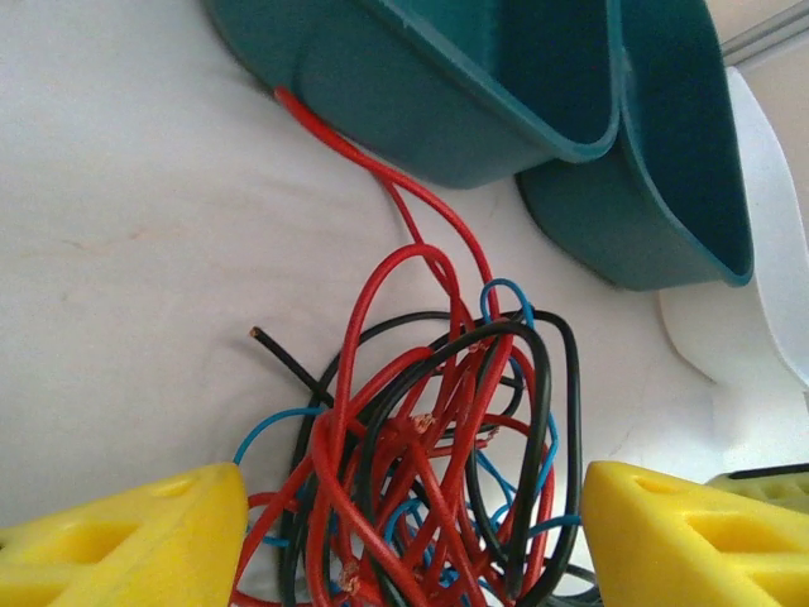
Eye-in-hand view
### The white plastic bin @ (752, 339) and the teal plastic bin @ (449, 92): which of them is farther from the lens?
the white plastic bin

